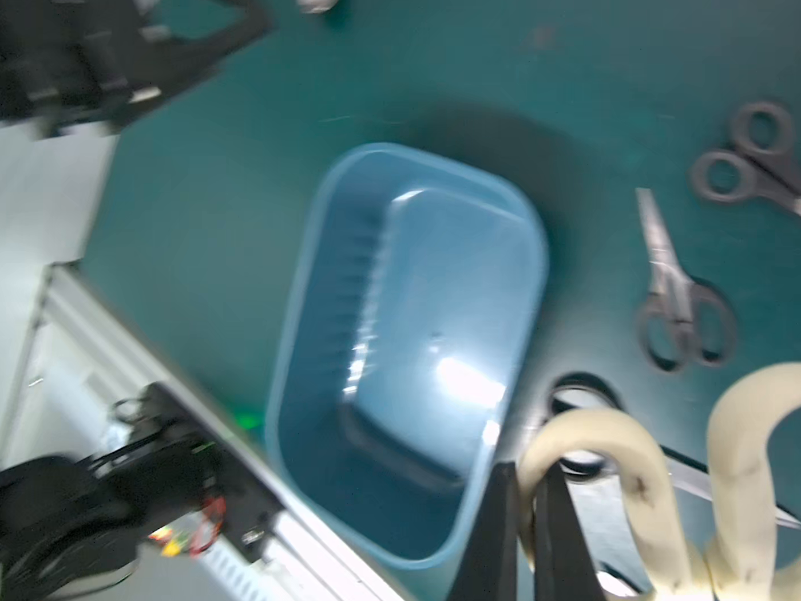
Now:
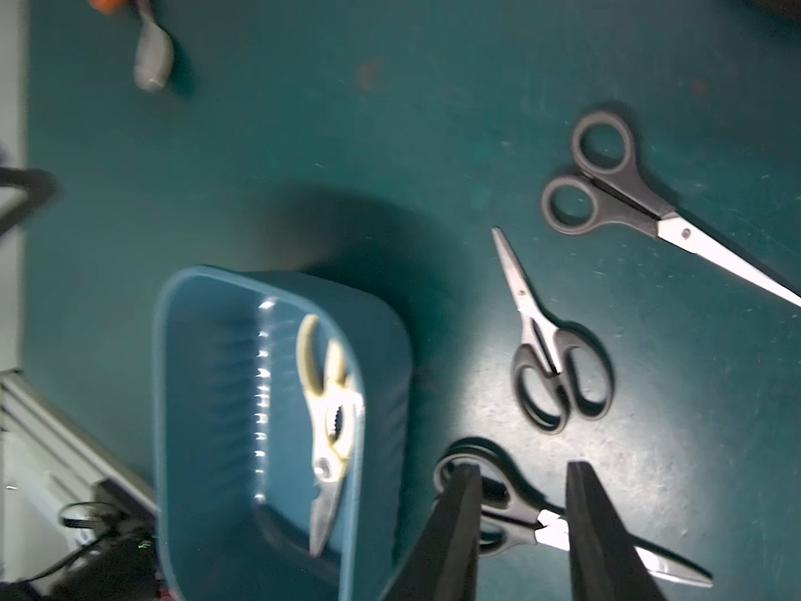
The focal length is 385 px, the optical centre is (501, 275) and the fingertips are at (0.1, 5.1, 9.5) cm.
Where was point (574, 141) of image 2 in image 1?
[736, 122]
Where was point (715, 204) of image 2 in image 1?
out of view
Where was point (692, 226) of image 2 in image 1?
out of view
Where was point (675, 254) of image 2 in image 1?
out of view
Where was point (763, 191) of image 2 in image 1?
out of view
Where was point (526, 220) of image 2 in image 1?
[673, 184]
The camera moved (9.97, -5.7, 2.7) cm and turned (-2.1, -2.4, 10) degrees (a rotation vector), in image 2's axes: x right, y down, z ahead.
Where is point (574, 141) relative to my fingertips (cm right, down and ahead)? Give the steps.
Same point in image 1: (736, 122)
Lens distortion: small
Without the rotation = (736, 122) rotated by (2.1, 2.4, -10) degrees = (730, 59)
Shift in x = 730 - 574 = 156 px
Pixels from centre = 730 - 501 = 229 px
Depth = (focal length · move right - pixels from centre · move ahead) / shift = (385 · 9.97 - 229 · 2.7) / 156 = (3838.45 - 618.3) / 156 = 3220.15 / 156 = 20.6 cm
Right of the camera ≈ 3.9 cm
Down from the camera ≈ -6.7 cm
Offset = (right, down, depth) - fingertips = (3.9, -6.7, 20.6) - (0.1, 5.1, 9.5) = (3.8, -11.8, 11.1) cm
Is that point where the fingertips would close? no
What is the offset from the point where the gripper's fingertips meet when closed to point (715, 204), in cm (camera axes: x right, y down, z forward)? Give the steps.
Same point in image 1: out of view, so can't triangulate
Estimated depth ≈ 19.2 cm
Right of the camera ≈ 10.7 cm
Down from the camera ≈ -3.3 cm
Offset = (right, down, depth) - fingertips = (10.7, -3.3, 19.2) - (0.1, 5.1, 9.5) = (10.6, -8.4, 9.7) cm
Is that point where the fingertips would close? no
